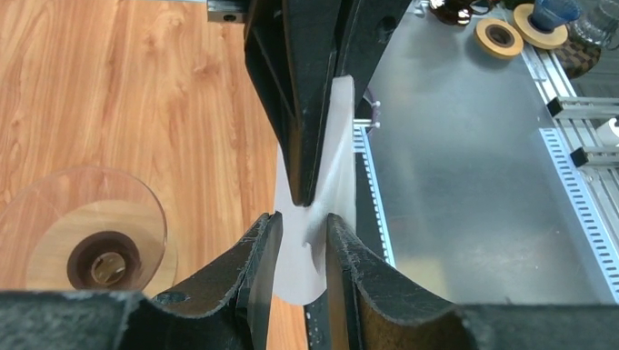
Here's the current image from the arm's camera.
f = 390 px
Of the surface at 564,209 and the surface at 245,8, the one with the larger depth is the surface at 564,209.
Comparing how far the surface at 83,230 and the surface at 386,55 are from the camera, the farther is the surface at 386,55.
Seen from the camera, the surface at 115,339 lies at a depth of 3 centimetres.
